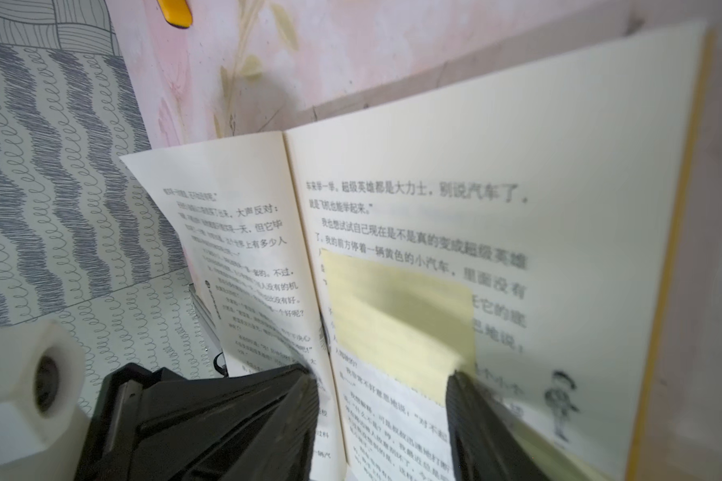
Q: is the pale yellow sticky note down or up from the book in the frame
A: Down
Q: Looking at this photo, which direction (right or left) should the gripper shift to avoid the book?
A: Left
